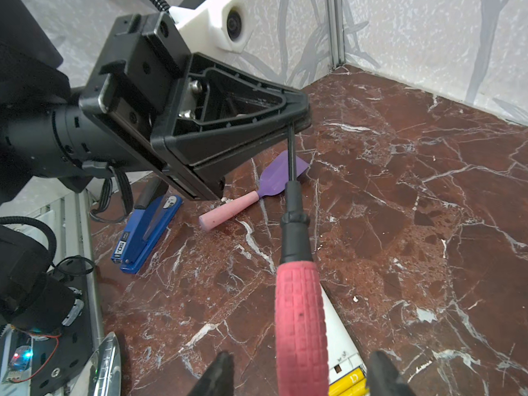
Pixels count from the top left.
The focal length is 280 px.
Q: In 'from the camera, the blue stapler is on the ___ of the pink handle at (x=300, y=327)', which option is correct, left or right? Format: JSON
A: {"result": "left"}
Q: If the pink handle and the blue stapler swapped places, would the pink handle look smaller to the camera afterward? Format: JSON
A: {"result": "yes"}
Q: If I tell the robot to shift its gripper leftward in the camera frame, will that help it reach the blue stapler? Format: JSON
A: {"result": "yes"}
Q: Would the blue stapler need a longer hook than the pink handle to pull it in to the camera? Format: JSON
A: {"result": "yes"}
